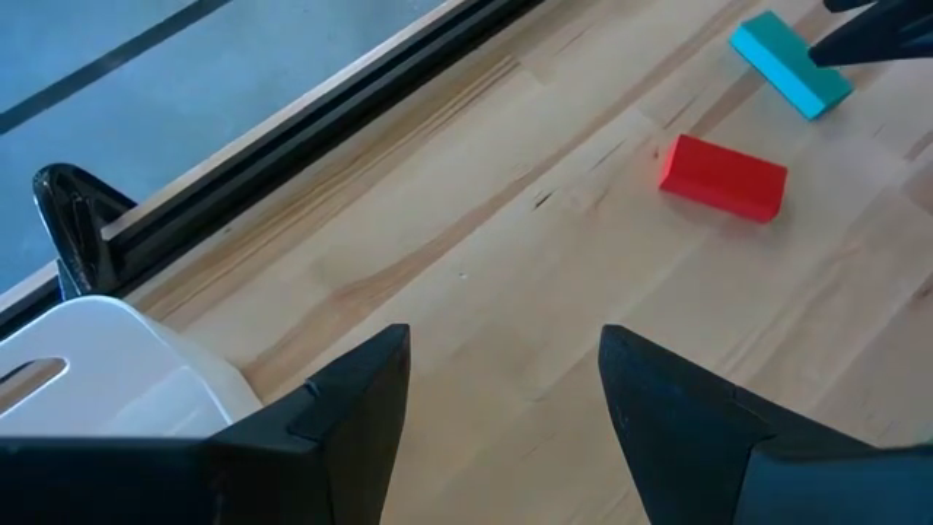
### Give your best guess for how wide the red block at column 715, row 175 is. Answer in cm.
Approximately 3cm.

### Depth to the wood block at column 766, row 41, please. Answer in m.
Approximately 0.29m.

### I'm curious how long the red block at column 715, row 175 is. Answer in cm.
Approximately 6cm.

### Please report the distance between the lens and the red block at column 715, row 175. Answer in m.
Approximately 0.26m.

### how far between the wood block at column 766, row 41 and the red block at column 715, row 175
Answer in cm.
Approximately 11cm.

